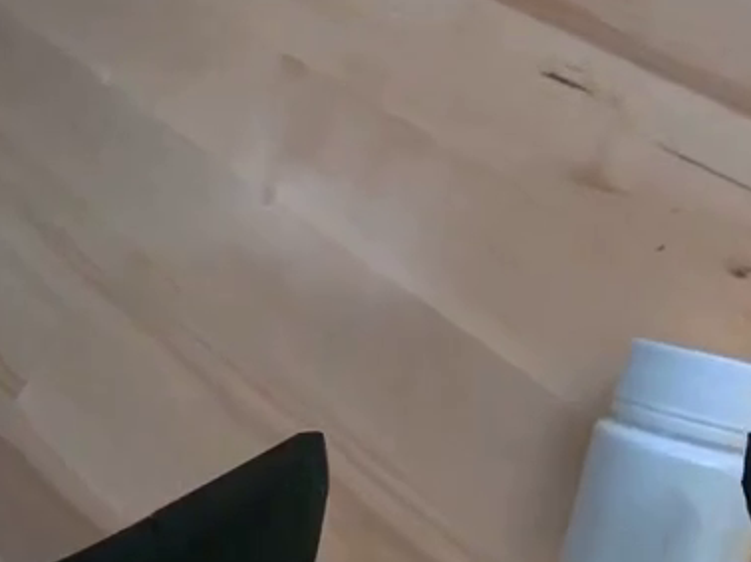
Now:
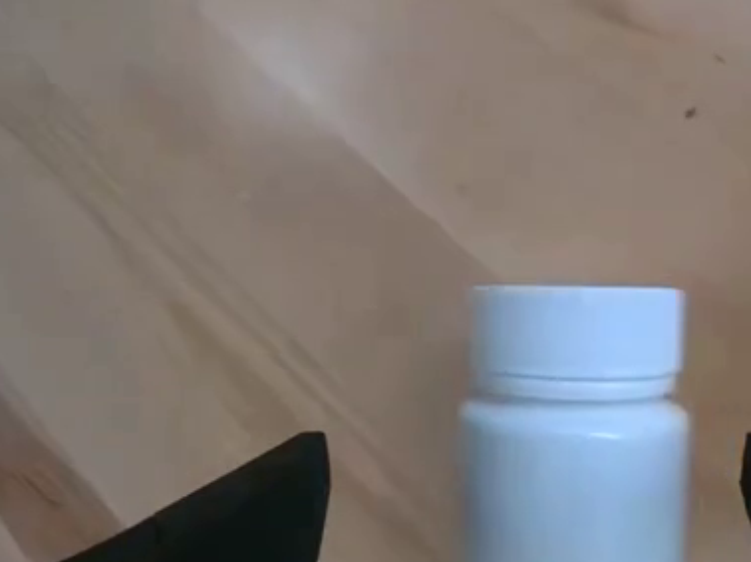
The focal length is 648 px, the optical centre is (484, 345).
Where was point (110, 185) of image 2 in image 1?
[201, 336]
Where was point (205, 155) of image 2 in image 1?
[284, 307]
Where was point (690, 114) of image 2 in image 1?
[660, 249]
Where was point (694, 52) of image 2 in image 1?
[659, 207]
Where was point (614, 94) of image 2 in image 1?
[606, 240]
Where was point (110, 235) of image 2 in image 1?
[201, 376]
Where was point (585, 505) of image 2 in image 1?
[629, 535]
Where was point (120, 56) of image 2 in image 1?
[208, 236]
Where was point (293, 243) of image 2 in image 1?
[363, 369]
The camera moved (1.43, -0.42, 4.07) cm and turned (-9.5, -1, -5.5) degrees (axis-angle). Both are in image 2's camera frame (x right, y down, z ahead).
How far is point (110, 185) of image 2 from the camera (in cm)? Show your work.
In image 1: (201, 336)
Lens distortion: small
Without the rotation = (201, 336) rotated by (9.5, 1, 5.5) degrees = (216, 201)
Parallax in x = 216 - 110 = 106 px
Pixels from centre = 216 - 484 = -268 px
Depth = (focal length × move right - pixels from centre × move ahead) / parallax = (648 × 1.43 - (-268) × 4.07) / 106 = (926.64 - (-1090.76)) / 106 = 2017.4 / 106 = 19.0 cm
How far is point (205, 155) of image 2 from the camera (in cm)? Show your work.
In image 1: (284, 307)
Lens distortion: small
Without the rotation = (284, 307) rotated by (9.5, 1, 5.5) degrees = (301, 179)
Parallax in x = 301 - 205 = 96 px
Pixels from centre = 301 - 484 = -183 px
Depth = (focal length × move right - pixels from centre × move ahead) / parallax = (648 × 1.43 - (-183) × 4.07) / 96 = (926.64 - (-744.81)) / 96 = 1671.45 / 96 = 17.4 cm
